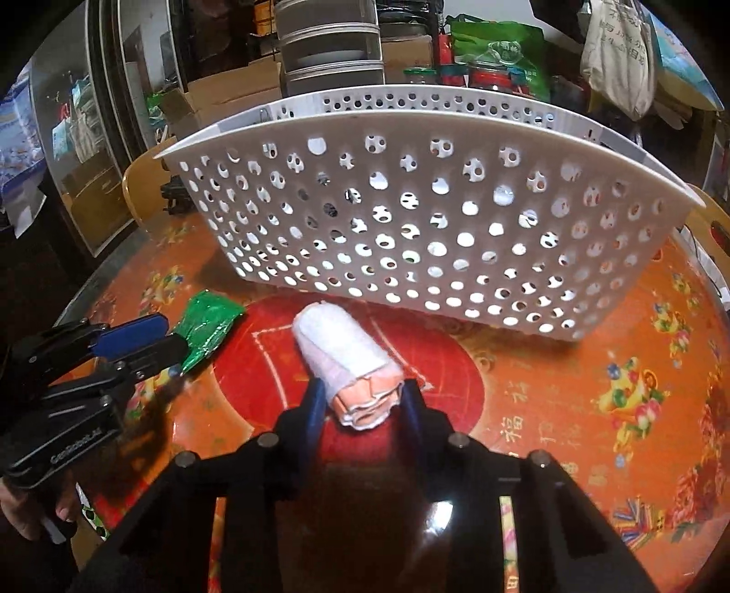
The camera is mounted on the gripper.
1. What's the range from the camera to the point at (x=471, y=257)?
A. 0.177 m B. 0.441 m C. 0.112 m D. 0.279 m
C.
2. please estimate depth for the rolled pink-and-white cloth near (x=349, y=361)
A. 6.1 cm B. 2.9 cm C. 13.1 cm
C.
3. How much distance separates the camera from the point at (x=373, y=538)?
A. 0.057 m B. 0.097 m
B.
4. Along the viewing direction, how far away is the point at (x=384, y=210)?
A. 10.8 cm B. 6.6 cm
A.
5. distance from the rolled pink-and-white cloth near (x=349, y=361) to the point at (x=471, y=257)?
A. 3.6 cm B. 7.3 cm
B.
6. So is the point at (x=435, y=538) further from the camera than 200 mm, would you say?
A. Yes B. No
B.
